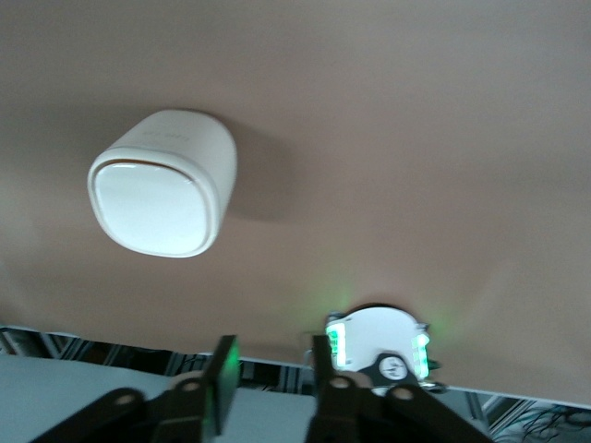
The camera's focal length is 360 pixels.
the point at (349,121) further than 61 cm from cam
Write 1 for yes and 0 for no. 0
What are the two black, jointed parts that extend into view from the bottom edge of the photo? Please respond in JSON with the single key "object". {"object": "gripper fingers"}
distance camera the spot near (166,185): 34.1 cm
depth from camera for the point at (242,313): 69.0 cm
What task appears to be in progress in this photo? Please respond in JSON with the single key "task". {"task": "apparently approaching a white, rounded object on a flat surface, possibly to grasp it"}
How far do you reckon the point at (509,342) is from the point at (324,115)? 58.1 cm
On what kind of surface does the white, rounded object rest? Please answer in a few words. A plain, brownish flat surface.
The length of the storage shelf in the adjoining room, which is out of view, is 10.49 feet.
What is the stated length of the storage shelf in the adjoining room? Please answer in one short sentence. The storage shelf is 10.49 feet long.
